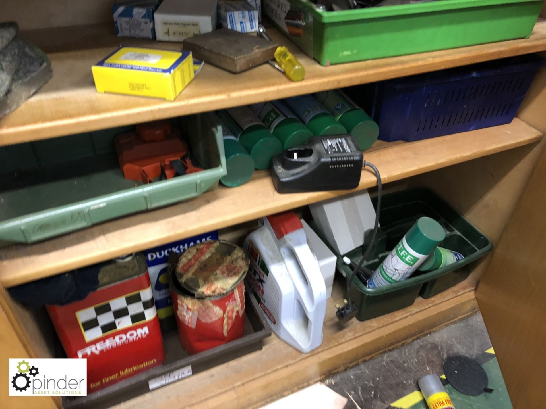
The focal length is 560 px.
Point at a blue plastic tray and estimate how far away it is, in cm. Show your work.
Location: (452, 99)
Endpoints: (373, 119), (532, 79)
Span in the image = √((532 − 373)² + (119 − 79)²) = 164 px
Actual span ≈ 30.4 cm
Depth = focal length × actual span / span in the image = 560 × 30.4 / 164 = 103.8 cm
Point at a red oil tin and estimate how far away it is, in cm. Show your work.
Location: (113, 325)
Endpoints: (95, 390), (132, 255)
Span in the image = √((132 − 95)² + (390 − 255)²) = 140 px
Actual span ≈ 25.1 cm
Depth = focal length × actual span / span in the image = 560 × 25.1 / 140 = 100.4 cm
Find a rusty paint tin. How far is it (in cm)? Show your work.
Location: (210, 294)
Endpoints: (203, 350), (214, 241)
Span in the image = √((214 − 203)² + (350 − 241)²) = 110 px
Actual span ≈ 20.9 cm
Depth = focal length × actual span / span in the image = 560 × 20.9 / 110 = 106.4 cm
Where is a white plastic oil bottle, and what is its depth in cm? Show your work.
Location: (287, 280)
Endpoints: (269, 216), (307, 351)
Span in the image = √((307 − 269)² + (351 − 216)²) = 140 px
Actual span ≈ 27.9 cm
Depth = focal length × actual span / span in the image = 560 × 27.9 / 140 = 111.6 cm
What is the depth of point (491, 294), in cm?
124.8
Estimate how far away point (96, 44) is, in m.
0.912
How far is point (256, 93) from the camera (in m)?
0.815
